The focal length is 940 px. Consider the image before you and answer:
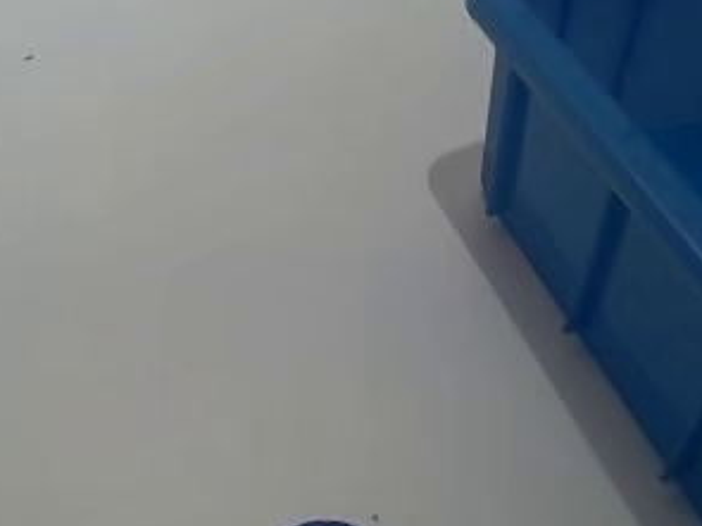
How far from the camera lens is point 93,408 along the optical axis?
23.2 cm

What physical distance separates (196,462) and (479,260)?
3.90 inches

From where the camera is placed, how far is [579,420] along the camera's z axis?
0.237 meters

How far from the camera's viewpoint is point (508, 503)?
22.2 centimetres

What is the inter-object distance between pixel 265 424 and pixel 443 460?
4.4 cm

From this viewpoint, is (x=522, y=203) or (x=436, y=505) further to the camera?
(x=522, y=203)

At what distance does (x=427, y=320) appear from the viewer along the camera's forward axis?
10.02 inches

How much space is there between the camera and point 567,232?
23.9 centimetres

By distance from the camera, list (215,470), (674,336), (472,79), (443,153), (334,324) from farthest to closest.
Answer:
(472,79) → (443,153) → (334,324) → (215,470) → (674,336)

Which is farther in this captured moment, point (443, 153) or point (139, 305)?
point (443, 153)

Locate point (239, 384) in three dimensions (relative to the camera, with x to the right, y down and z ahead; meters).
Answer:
(-0.029, 0.031, 0.239)

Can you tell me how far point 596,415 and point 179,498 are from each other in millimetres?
105

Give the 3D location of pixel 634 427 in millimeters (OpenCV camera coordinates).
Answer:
(70, 41, 236)

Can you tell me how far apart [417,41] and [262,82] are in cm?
5.8

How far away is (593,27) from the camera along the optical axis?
0.252 meters

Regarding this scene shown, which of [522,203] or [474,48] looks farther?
[474,48]

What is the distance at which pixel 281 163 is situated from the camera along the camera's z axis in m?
0.290

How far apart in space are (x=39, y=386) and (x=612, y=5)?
0.178 meters

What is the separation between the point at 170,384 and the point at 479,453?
0.260 ft

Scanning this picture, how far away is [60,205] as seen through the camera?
27.4cm

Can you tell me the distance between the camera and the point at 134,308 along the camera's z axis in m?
0.252

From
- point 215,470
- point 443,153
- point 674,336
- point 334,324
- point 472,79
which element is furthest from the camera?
point 472,79

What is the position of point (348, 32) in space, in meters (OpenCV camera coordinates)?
(-0.001, -0.082, 0.334)
